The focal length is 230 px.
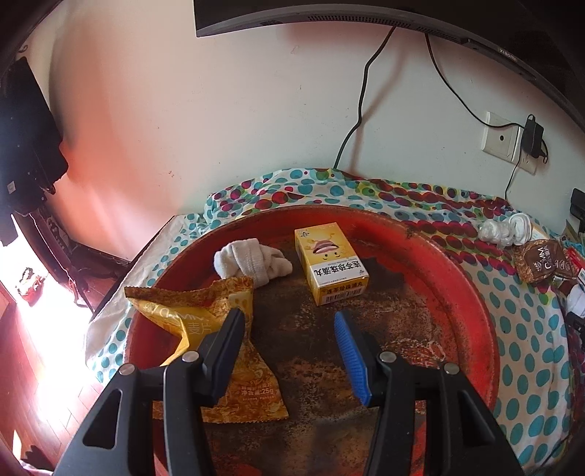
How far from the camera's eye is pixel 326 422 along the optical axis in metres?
0.132

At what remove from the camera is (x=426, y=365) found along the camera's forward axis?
152 millimetres

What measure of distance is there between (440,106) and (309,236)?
1.130 feet

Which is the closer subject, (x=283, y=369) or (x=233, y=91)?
(x=283, y=369)

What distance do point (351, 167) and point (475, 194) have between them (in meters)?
0.278

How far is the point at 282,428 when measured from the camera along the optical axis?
13.0cm

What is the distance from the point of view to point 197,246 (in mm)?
233

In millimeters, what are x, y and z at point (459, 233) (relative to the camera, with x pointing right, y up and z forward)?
(269, 31, 278)

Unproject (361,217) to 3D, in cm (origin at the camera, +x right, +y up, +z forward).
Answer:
(8.8, 4.3, 25.9)

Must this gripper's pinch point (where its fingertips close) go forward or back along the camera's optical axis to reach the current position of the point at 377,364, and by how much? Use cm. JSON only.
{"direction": "back", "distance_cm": 6.0}

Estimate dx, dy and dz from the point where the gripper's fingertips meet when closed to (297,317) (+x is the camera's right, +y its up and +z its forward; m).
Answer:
(0.009, -0.025, 0.073)

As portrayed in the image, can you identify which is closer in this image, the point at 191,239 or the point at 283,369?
the point at 283,369

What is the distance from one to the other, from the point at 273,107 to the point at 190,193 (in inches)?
13.12

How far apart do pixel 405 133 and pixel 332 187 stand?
178 mm

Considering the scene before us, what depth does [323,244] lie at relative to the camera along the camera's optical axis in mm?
231

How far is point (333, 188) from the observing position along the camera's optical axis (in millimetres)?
368

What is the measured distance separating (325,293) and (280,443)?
13.5 centimetres

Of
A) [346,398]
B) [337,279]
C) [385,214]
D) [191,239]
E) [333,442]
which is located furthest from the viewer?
[191,239]

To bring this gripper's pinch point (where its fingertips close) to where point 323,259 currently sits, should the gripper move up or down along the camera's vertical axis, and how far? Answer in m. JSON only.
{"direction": "up", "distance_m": 0.028}

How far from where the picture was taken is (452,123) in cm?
27.6

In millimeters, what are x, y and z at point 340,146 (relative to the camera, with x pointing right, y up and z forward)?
(98, 202, 386)

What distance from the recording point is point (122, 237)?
2.834 feet

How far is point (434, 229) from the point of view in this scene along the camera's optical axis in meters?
0.287

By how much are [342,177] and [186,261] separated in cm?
30.8

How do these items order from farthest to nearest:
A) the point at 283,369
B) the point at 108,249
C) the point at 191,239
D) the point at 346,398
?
1. the point at 108,249
2. the point at 191,239
3. the point at 283,369
4. the point at 346,398

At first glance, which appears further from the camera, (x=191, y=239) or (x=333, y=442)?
(x=191, y=239)

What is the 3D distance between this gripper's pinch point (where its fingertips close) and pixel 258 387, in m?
0.075
